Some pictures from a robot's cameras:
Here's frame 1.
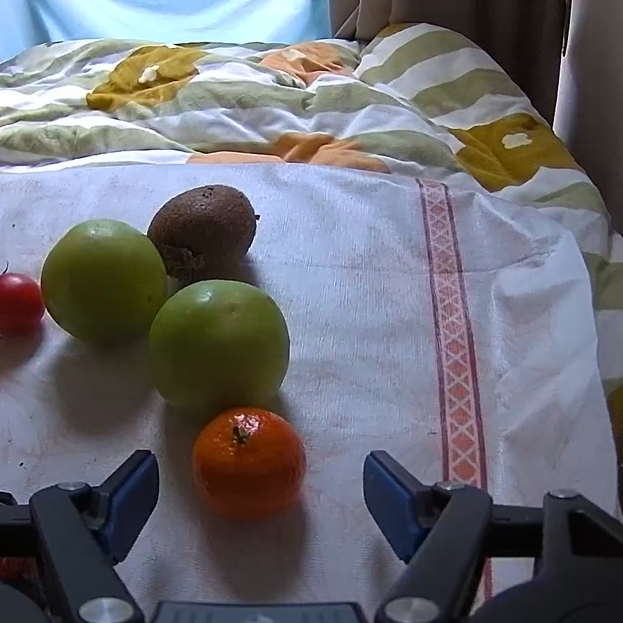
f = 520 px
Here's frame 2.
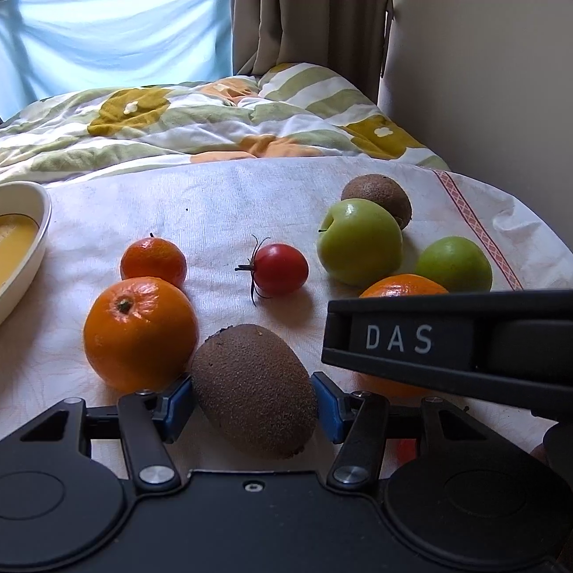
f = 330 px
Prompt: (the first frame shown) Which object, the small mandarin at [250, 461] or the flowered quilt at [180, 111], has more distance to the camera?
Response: The flowered quilt

